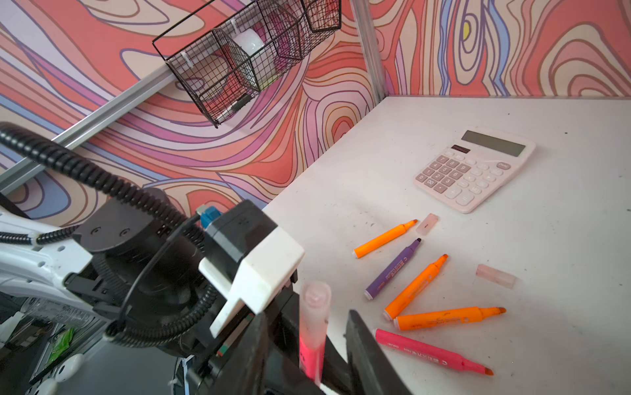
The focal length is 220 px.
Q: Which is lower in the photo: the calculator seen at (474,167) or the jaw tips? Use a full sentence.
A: The jaw tips are lower in the photo.
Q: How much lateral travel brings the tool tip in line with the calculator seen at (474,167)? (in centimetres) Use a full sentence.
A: Compared with the fingertips, the calculator seen at (474,167) sits off to the side by 29.9 centimetres right.
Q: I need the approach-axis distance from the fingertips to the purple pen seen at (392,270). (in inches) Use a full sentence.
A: In the gripper's forward direction, the gap from the tips to the purple pen seen at (392,270) measures 7.5 inches.
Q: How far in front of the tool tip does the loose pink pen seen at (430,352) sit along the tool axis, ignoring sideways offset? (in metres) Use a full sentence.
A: The along-axis distance from the fingertips to the loose pink pen seen at (430,352) works out to 0.089 metres.
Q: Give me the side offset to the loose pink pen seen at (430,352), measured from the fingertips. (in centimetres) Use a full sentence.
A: With respect to the gripper tips, the lateral displacement of the loose pink pen seen at (430,352) is 15.0 centimetres right.
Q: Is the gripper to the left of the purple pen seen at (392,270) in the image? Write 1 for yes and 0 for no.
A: 1
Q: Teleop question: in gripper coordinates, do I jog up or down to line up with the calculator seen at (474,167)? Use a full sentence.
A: In the gripper frame, pointing straight at the calculator seen at (474,167) requires the gripper to move down.
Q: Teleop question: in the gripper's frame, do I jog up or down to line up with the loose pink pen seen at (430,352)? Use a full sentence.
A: To aim directly at the loose pink pen seen at (430,352), the end effector must shift, in its own frame, down.
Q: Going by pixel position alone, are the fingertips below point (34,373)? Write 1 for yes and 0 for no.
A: 0.
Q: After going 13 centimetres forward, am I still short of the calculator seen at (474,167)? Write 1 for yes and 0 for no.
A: 1
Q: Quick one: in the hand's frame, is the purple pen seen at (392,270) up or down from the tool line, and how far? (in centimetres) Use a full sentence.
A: In gripper coordinates, the vertical correction needed to align with the purple pen seen at (392,270) is 15.9 centimetres down.
